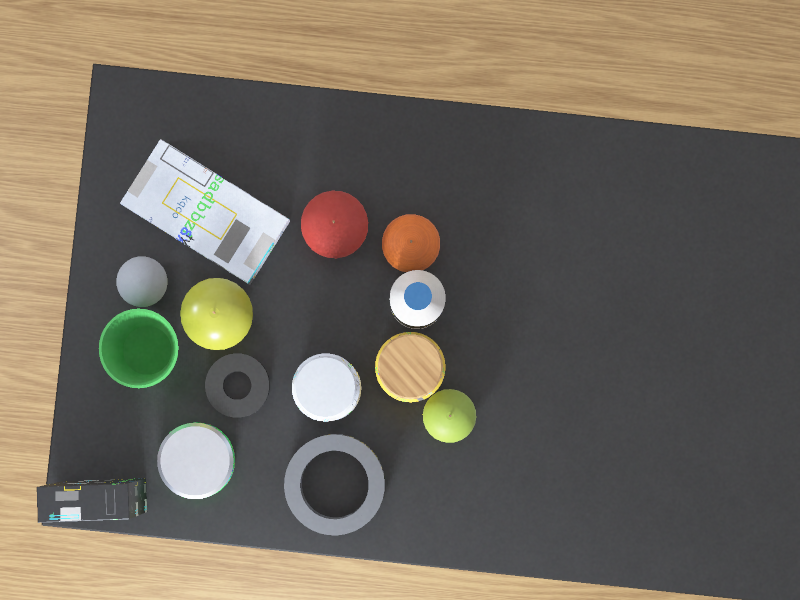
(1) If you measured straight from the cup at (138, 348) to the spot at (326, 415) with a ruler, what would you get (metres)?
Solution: 0.26 metres
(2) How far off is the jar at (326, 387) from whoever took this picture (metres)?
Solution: 2.63 metres
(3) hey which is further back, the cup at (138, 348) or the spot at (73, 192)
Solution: the spot at (73, 192)
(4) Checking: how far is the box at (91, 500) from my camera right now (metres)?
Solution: 2.58 metres
